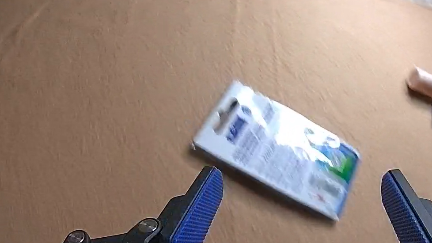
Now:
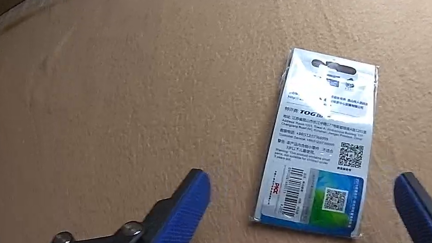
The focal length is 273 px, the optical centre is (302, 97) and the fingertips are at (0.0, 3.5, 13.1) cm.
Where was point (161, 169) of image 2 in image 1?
[106, 160]
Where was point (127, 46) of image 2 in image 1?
[93, 36]
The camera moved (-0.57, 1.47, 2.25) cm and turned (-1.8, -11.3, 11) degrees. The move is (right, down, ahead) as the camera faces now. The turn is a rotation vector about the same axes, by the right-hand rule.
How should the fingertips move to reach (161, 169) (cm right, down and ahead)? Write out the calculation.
Same point in image 1: (106, 160)
Lens distortion: too large to triangulate
Depth ≈ 14.0 cm
Right of the camera ≈ -8.3 cm
Down from the camera ≈ 4.2 cm
From the fingertips = (right, down, depth) - fingertips = (-8.3, 4.2, 14.0) - (0.0, 3.5, 13.1) = (-8.3, 0.7, 0.9) cm
Would closing now pinch that exact spot? no
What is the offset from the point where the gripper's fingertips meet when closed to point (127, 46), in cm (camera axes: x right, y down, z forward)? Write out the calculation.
Same point in image 1: (93, 36)
Lens distortion: too large to triangulate
Depth ≈ 17.8 cm
Right of the camera ≈ -13.7 cm
Down from the camera ≈ -4.0 cm
From the fingertips = (right, down, depth) - fingertips = (-13.7, -4.0, 17.8) - (0.0, 3.5, 13.1) = (-13.7, -7.5, 4.7) cm
Would closing now pinch that exact spot? no
